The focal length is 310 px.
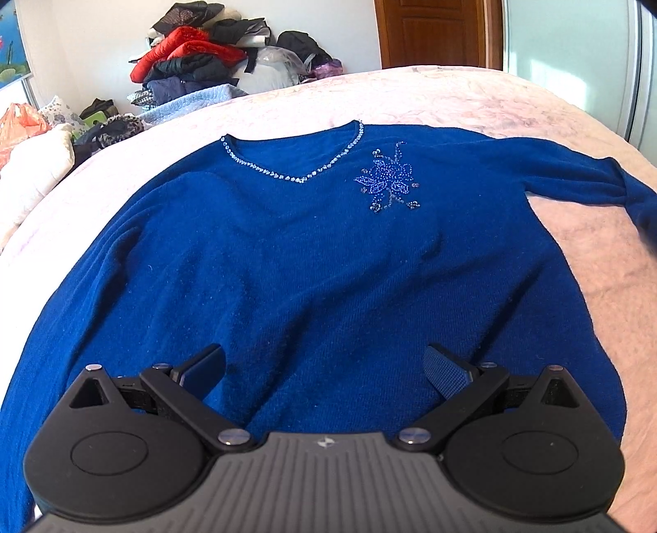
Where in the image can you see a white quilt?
(29,171)

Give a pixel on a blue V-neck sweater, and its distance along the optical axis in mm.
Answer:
(313, 262), 215 mm

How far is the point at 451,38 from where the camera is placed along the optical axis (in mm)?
1634

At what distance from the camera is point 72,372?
0.173m

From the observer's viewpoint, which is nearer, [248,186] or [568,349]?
[568,349]

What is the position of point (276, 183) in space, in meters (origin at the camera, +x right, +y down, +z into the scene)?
(-0.050, -0.089, 0.302)

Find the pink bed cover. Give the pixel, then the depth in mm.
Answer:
(472, 98), 434 mm

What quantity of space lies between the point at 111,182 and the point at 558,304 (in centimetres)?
62.1

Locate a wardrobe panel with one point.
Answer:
(573, 36)

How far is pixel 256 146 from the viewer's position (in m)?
0.372

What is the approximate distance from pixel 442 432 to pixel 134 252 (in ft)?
1.008

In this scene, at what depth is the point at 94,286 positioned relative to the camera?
0.730 feet

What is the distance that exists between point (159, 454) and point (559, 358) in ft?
0.628

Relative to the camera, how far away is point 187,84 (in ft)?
4.218

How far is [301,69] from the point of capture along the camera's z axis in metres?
1.598

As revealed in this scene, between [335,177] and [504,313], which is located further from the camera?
[335,177]

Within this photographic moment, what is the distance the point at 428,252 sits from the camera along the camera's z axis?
203 millimetres

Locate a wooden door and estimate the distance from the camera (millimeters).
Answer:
[434, 29], 1595 millimeters

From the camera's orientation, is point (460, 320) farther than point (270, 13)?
No

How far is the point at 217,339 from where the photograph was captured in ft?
0.593

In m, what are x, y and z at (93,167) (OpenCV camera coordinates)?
(-0.523, -0.233, 0.517)

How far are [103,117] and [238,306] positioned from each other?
8.380 feet
